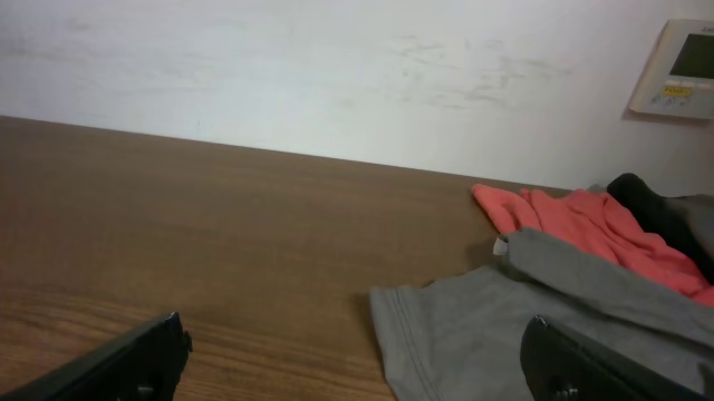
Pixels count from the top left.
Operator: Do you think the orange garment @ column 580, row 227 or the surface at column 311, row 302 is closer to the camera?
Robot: the surface at column 311, row 302
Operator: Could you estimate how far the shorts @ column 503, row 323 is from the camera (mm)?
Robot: around 334 millimetres
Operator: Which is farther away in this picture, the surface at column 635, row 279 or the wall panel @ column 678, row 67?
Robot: the wall panel @ column 678, row 67
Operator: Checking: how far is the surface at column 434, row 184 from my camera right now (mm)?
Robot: around 580 millimetres
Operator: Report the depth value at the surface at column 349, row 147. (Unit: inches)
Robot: around 24.6 inches
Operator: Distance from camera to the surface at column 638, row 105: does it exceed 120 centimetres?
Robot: no
